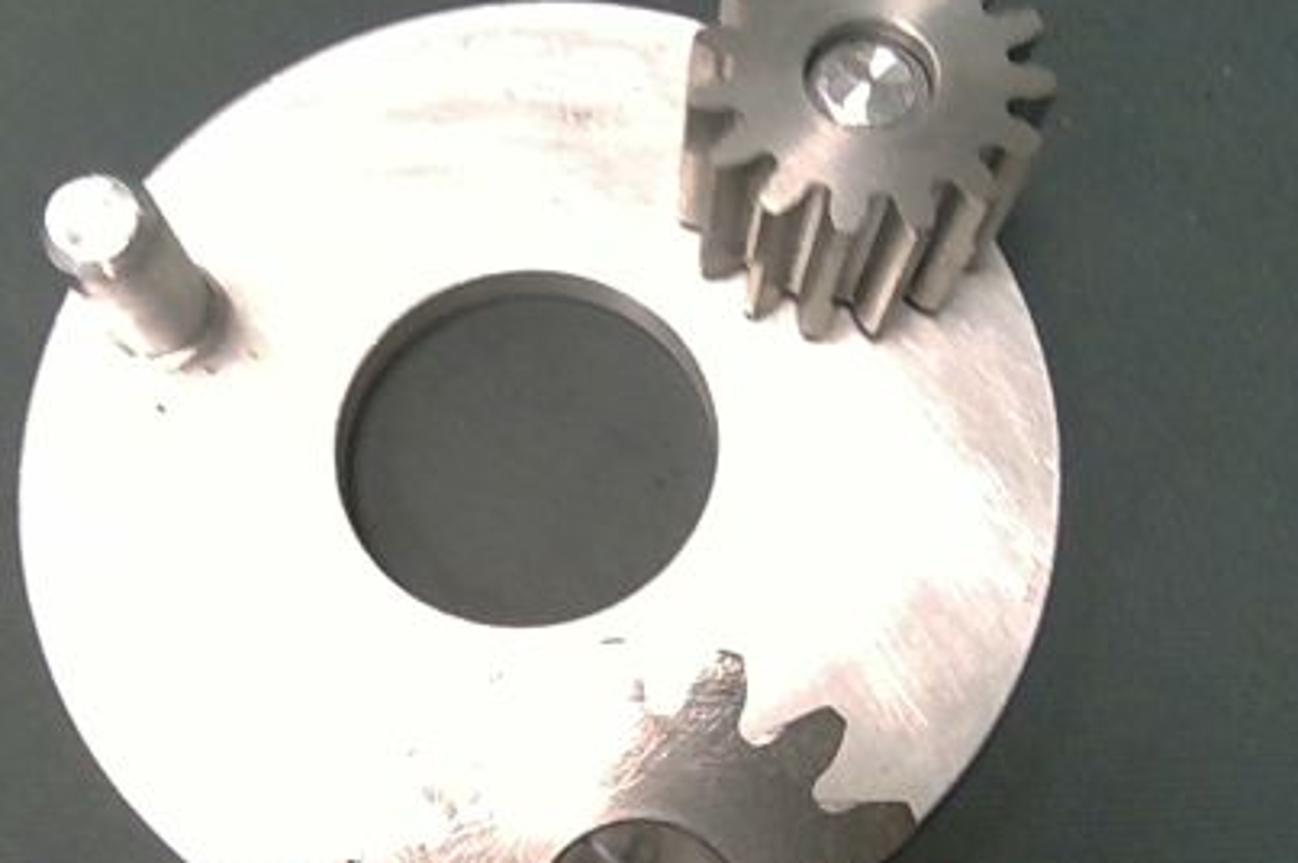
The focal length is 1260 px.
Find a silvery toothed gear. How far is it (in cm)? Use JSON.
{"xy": [864, 104], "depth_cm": 14.1}
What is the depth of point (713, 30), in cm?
14.3
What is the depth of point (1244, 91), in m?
0.17
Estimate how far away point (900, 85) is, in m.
0.14
